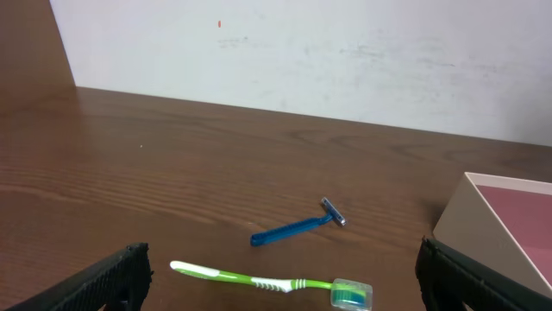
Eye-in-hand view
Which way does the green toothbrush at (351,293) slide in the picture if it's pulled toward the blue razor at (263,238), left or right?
left

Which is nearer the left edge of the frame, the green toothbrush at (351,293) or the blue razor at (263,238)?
the blue razor

